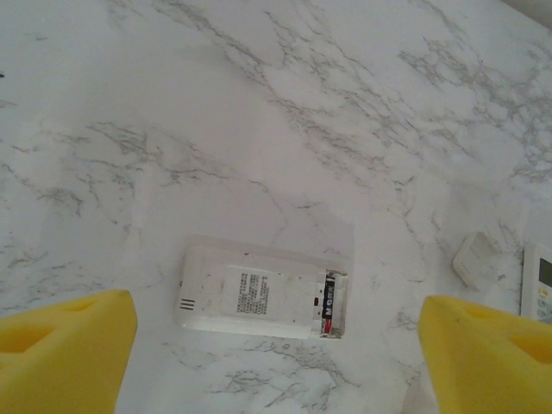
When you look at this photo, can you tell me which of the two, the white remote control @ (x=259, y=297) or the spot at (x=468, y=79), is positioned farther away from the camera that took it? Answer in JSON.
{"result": "spot at (x=468, y=79)"}
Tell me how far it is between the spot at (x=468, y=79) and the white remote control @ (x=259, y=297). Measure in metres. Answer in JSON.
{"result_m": 0.370}
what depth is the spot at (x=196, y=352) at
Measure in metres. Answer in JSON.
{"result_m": 0.221}
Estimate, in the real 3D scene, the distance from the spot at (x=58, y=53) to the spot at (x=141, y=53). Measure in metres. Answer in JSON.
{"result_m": 0.053}
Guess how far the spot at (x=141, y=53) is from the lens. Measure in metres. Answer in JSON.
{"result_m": 0.249}
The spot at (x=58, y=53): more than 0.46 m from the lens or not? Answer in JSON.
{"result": false}
